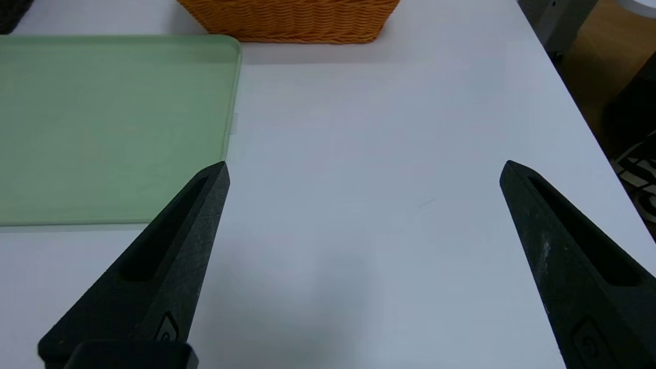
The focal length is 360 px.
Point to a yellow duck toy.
Yellow duck toy not found.
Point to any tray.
<88, 125>
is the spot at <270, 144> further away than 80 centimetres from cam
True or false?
False.
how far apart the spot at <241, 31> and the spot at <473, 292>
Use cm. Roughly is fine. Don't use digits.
Forty centimetres.
